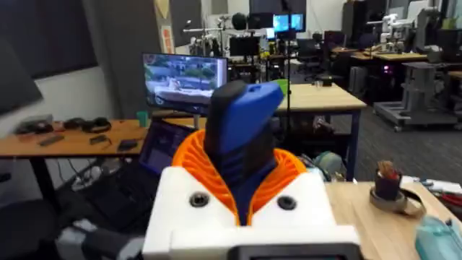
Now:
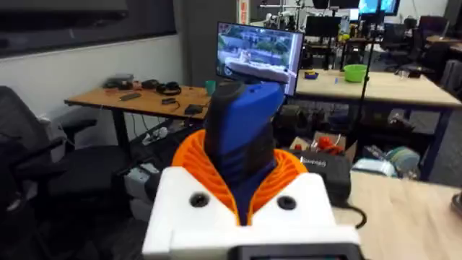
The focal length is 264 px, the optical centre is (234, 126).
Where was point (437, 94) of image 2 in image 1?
[347, 98]
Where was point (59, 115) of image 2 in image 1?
out of view
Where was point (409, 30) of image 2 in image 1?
[317, 44]
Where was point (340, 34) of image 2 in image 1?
[261, 52]
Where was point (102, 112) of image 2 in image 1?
[16, 163]
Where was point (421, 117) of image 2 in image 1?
[339, 120]
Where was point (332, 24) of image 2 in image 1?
[252, 43]
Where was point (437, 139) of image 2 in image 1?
[353, 137]
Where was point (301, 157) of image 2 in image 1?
hidden
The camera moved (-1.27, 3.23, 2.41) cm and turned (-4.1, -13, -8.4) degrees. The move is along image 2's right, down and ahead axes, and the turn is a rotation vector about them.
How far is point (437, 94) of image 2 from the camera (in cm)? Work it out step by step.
Match in image 1: (347, 98)
Lens distortion: small
Corrected for the turn = (347, 98) rotated by (4.1, 13, 8.4) degrees = (433, 98)
Shift in x = 433 - 437 = -4 px, too small to triangulate
Depth ~ 205.9 cm
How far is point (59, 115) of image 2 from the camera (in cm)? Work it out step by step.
Match in image 1: out of view, so can't triangulate
Depth ~ 203.3 cm
